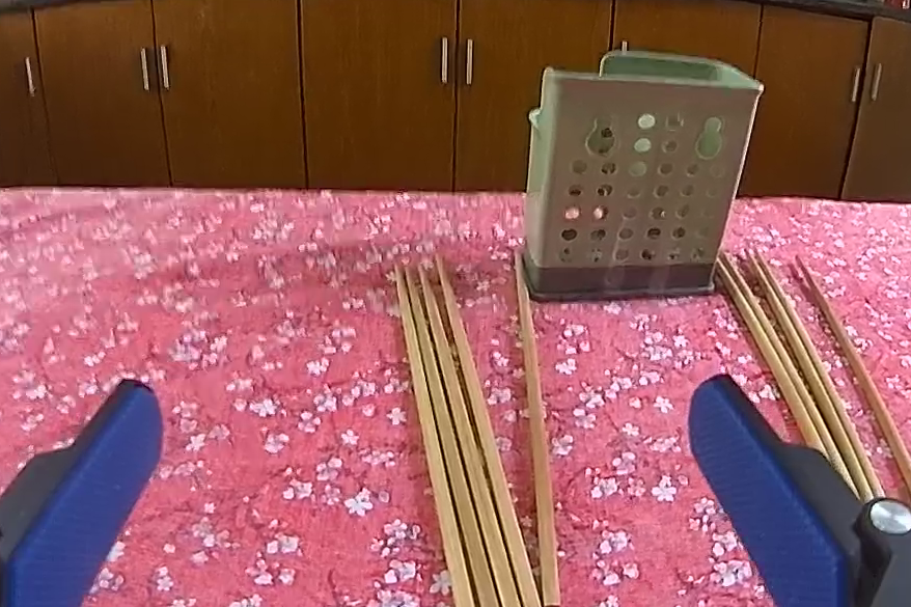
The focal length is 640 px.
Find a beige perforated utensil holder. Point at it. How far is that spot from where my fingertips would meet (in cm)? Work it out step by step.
Where the fingertips would meet: pixel (427, 375), depth ≈ 13.1 cm
Beige perforated utensil holder: pixel (637, 147), depth ≈ 34.4 cm
Ahead = object depth − fingertip depth = 34.4 − 13.1 = 21.3 cm
Right of the fingertips ≈ 11.7 cm
Down from the fingertips ≈ -6.9 cm
Distance = √(ahead² + right² + down²) = √(21.3² + 11.7² + (-6.9)²) = 25.3 cm
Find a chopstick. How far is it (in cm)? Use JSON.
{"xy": [527, 326], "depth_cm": 34.7}
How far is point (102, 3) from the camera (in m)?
1.403
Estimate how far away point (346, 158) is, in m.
1.591
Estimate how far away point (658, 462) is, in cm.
25.6
